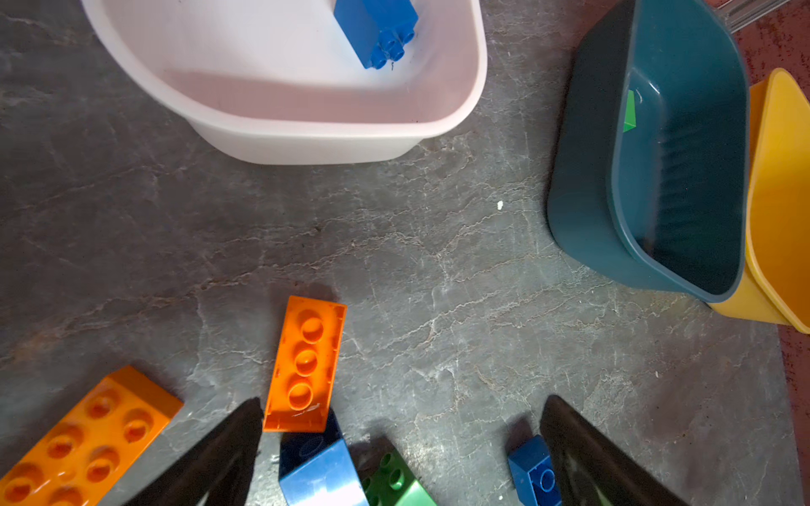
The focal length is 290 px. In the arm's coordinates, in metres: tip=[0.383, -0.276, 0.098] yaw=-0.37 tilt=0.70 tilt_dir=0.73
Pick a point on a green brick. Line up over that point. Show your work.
Green brick: at (392, 487)
Where the gripper would land: (347, 360)
Error right in the picture ≈ 0.020 m
Error up in the picture ≈ -0.058 m
Picture right, in the arm's axes = (cos(yaw), sin(yaw)) = (cos(-0.37), sin(-0.37)) = (0.932, -0.362)
Picture up, in the arm's axes = (-sin(yaw), cos(yaw)) = (0.362, 0.932)
Move = error right × picture right + error up × picture up = 0.020 × (0.932, -0.362) + (-0.058) × (0.362, 0.932) = (-0.002, -0.061) m
New position = tip + move = (0.383, -0.276) + (-0.002, -0.061) = (0.381, -0.337) m
Length of the move = √((-0.002)² + (-0.061)²) = 0.061 m
Lined up before moving (within 0.02 m)? 0.061 ≥ 0.02, so no
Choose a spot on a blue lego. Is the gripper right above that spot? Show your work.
Blue lego: at (378, 23)
Where the gripper would land: (347, 360)
Error right in the picture ≈ 0.004 m
Error up in the picture ≈ 0.183 m
Picture right, in the arm's axes = (cos(yaw), sin(yaw)) = (cos(-0.37), sin(-0.37)) = (0.932, -0.362)
Picture up, in the arm's axes = (-sin(yaw), cos(yaw)) = (0.362, 0.932)
Move = error right × picture right + error up × picture up = 0.004 × (0.932, -0.362) + 0.183 × (0.362, 0.932) = (0.070, 0.169) m
New position = tip + move = (0.383, -0.276) + (0.070, 0.169) = (0.453, -0.107) m
Length of the move = √(0.070² + 0.169²) = 0.183 m
Lined up (within 0.02 m)? 0.183 ≥ 0.02, so no
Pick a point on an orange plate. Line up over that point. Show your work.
Orange plate: at (302, 383)
Where the gripper would land: (347, 360)
Error right in the picture ≈ -0.027 m
Error up in the picture ≈ -0.006 m
Picture right, in the arm's axes = (cos(yaw), sin(yaw)) = (cos(-0.37), sin(-0.37)) = (0.932, -0.362)
Picture up, in the arm's axes = (-sin(yaw), cos(yaw)) = (0.362, 0.932)
Move = error right × picture right + error up × picture up = -0.027 × (0.932, -0.362) + (-0.006) × (0.362, 0.932) = (-0.027, 0.004) m
New position = tip + move = (0.383, -0.276) + (-0.027, 0.004) = (0.356, -0.272) m
Length of the move = √((-0.027)² + 0.004²) = 0.027 m
Lined up before moving (within 0.02 m)? 0.027 ≥ 0.02, so no
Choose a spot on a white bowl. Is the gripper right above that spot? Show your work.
White bowl: at (254, 67)
Where the gripper would land: (347, 360)
Error right in the picture ≈ -0.062 m
Error up in the picture ≈ 0.162 m
Picture right, in the arm's axes = (cos(yaw), sin(yaw)) = (cos(-0.37), sin(-0.37)) = (0.932, -0.362)
Picture up, in the arm's axes = (-sin(yaw), cos(yaw)) = (0.362, 0.932)
Move = error right × picture right + error up × picture up = -0.062 × (0.932, -0.362) + 0.162 × (0.362, 0.932) = (0.001, 0.173) m
New position = tip + move = (0.383, -0.276) + (0.001, 0.173) = (0.384, -0.103) m
Length of the move = √(0.001² + 0.173²) = 0.173 m
Lined up (within 0.02 m)? 0.173 ≥ 0.02, so no
